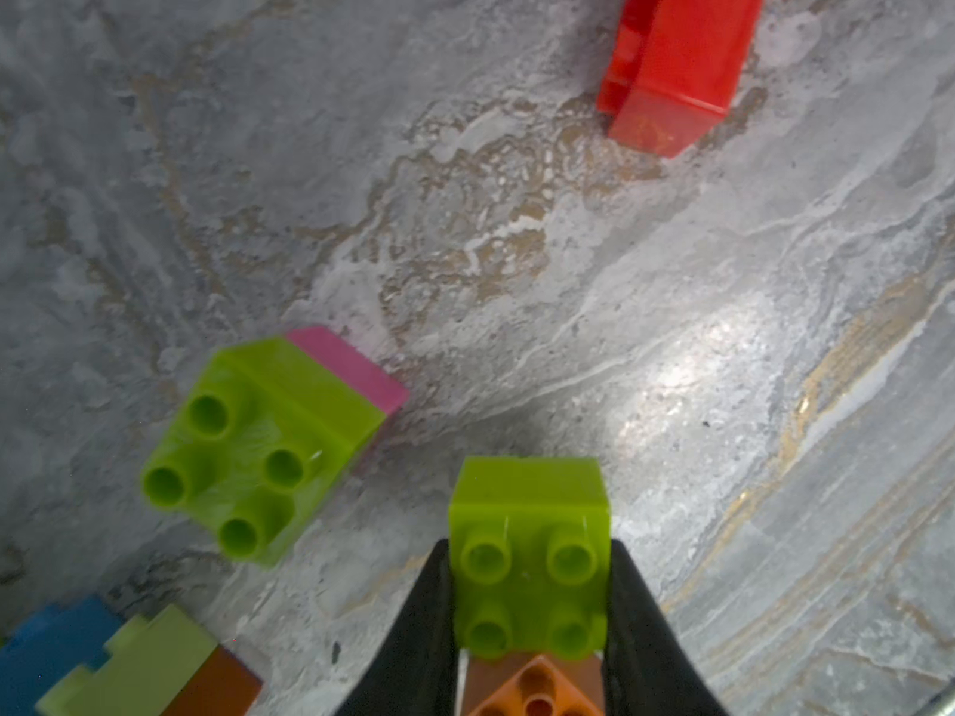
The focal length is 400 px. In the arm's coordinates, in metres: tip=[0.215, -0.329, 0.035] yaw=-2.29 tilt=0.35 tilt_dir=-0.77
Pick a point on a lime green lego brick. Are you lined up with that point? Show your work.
Lime green lego brick: at (161, 650)
Where the gripper would land: (533, 565)
Error right in the picture ≈ -0.104 m
Error up in the picture ≈ -0.034 m
Picture right, in the arm's axes = (cos(yaw), sin(yaw)) = (cos(-2.29), sin(-2.29)) = (-0.659, -0.752)
Picture up, in the arm's axes = (-sin(yaw), cos(yaw)) = (0.752, -0.659)
Move = error right * picture right + error up * picture up = -0.104 * (-0.659, -0.752) + (-0.034) * (0.752, -0.659) = (0.043, 0.101) m
Target = tip + move = (0.215, -0.329) + (0.043, 0.101) = (0.258, -0.228) m
Length of the move = sqrt(0.043^2 + 0.101^2) = 0.110 m
Lined up (within 0.02 m)? 0.110 >= 0.02, so no
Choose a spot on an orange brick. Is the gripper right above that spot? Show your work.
Orange brick: at (221, 692)
Where the gripper would land: (533, 565)
Error right in the picture ≈ -0.091 m
Error up in the picture ≈ -0.049 m
Picture right, in the arm's axes = (cos(yaw), sin(yaw)) = (cos(-2.29), sin(-2.29)) = (-0.659, -0.752)
Picture up, in the arm's axes = (-sin(yaw), cos(yaw)) = (0.752, -0.659)
Move = error right * picture right + error up * picture up = -0.091 * (-0.659, -0.752) + (-0.049) * (0.752, -0.659) = (0.023, 0.101) m
Target = tip + move = (0.215, -0.329) + (0.023, 0.101) = (0.238, -0.228) m
Length of the move = sqrt(0.023^2 + 0.101^2) = 0.104 m
Lined up (within 0.02 m)? 0.104 >= 0.02, so no
